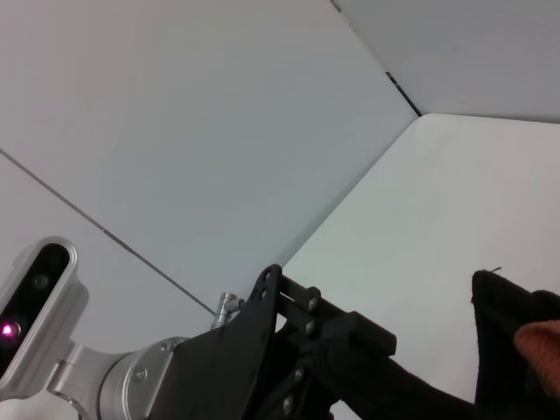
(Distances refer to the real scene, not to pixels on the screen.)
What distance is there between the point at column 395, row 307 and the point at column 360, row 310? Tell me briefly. Close to 0.047 meters.
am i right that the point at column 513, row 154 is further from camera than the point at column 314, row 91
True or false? False
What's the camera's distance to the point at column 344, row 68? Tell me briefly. That's 0.714 meters.
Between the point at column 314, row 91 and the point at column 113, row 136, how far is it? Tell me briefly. It's about 0.264 meters.
